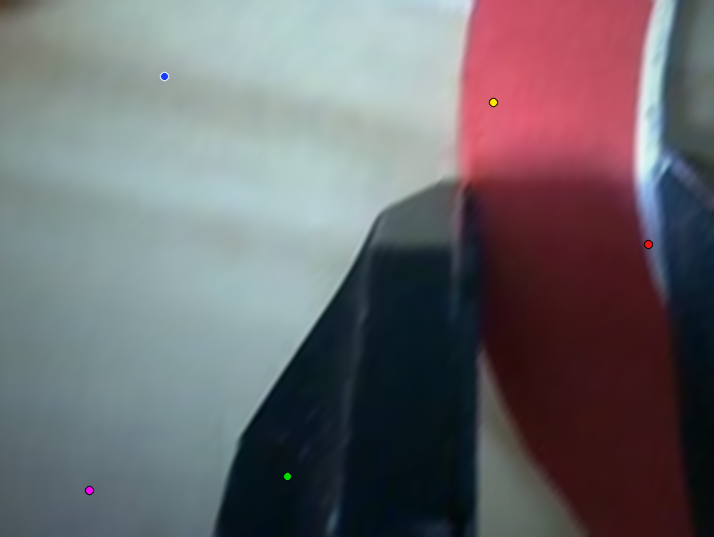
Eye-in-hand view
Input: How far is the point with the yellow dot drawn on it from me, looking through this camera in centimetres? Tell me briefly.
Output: 9.8 centimeters, roughly.
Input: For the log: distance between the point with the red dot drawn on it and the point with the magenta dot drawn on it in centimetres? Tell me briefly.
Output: Approximately 5.8 centimeters.
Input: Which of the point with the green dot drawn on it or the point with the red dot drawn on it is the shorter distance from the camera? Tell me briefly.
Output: Going with the point with the green dot drawn on it.
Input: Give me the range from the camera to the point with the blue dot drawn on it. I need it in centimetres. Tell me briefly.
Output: I'd say 11.3 centimeters.
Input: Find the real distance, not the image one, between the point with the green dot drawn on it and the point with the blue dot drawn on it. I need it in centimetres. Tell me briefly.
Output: Estimated: 5.9 centimeters.
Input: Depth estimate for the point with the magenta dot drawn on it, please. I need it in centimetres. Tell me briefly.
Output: About 10.7 centimeters.
